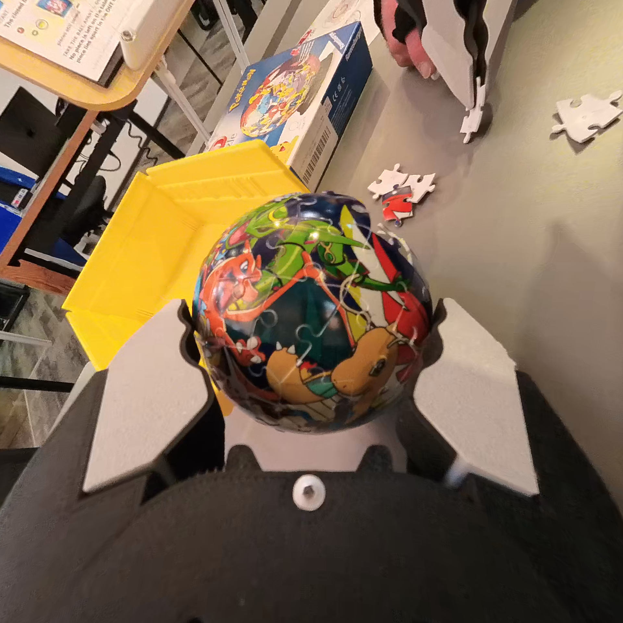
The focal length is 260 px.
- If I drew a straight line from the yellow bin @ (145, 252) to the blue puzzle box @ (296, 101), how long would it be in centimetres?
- 29.2 centimeters
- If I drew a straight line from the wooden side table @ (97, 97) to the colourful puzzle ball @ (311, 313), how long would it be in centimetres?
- 37.6 centimeters
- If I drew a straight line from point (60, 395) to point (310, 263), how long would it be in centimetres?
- 336.6 centimeters
